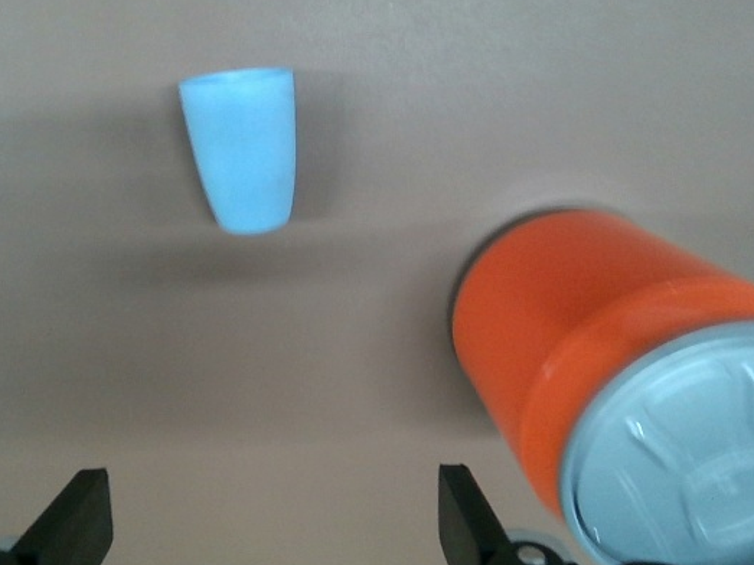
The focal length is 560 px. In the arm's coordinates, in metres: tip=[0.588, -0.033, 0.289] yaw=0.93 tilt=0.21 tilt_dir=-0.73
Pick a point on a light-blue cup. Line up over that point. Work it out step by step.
Light-blue cup: at (255, 136)
Where the gripper would land: (301, 225)
Gap right in the picture ≈ -0.027 m
Gap up in the picture ≈ 0.076 m
Picture right, in the arm's axes = (cos(yaw), sin(yaw)) = (cos(0.93), sin(0.93)) = (0.598, 0.802)
Picture up, in the arm's axes = (-sin(yaw), cos(yaw)) = (-0.802, 0.598)
Move = gap right × picture right + gap up × picture up = -0.027 × (0.598, 0.802) + 0.076 × (-0.802, 0.598) = (-0.077, 0.024) m
Target = tip + move = (0.588, -0.033) + (-0.077, 0.024) = (0.511, -0.009) m
Distance to move = √((-0.077)² + 0.024²) = 0.081 m
Already lined up (within 0.02 m)? 0.081 ≥ 0.02, so no
